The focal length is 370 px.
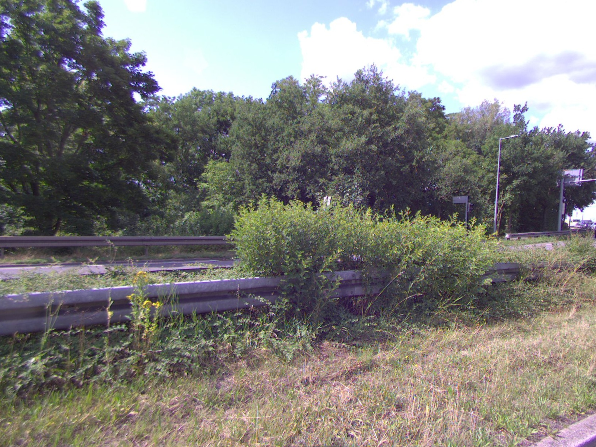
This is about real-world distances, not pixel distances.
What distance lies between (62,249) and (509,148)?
117 feet

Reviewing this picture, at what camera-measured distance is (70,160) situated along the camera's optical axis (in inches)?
567

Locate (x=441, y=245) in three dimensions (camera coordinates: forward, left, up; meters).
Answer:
(4.78, -1.91, -0.28)

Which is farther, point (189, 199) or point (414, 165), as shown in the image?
point (189, 199)

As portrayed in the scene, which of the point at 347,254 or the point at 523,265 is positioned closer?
the point at 347,254

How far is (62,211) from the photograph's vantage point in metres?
14.7

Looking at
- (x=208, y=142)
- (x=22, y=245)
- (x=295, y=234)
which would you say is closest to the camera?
(x=295, y=234)

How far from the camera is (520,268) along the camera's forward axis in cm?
577

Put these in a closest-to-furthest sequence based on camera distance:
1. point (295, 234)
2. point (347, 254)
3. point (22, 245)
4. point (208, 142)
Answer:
point (295, 234) < point (347, 254) < point (22, 245) < point (208, 142)

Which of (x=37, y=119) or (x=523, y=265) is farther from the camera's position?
(x=37, y=119)

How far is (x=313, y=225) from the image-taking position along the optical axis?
4.21 m

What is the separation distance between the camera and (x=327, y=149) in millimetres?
23416

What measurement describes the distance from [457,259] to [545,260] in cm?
259

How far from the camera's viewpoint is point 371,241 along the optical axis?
4.49m

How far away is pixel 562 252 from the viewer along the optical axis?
22.1ft

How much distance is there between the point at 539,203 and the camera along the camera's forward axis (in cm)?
4619

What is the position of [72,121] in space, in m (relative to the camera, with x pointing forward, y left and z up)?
(13.22, 7.74, 3.37)

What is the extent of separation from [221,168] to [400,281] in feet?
85.0

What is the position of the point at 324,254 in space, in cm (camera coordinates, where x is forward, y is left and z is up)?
(411, -30, -34)

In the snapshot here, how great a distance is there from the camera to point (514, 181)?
32187mm

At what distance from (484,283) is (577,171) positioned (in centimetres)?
4321

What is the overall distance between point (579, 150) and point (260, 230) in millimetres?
49080

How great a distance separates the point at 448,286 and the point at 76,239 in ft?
39.8
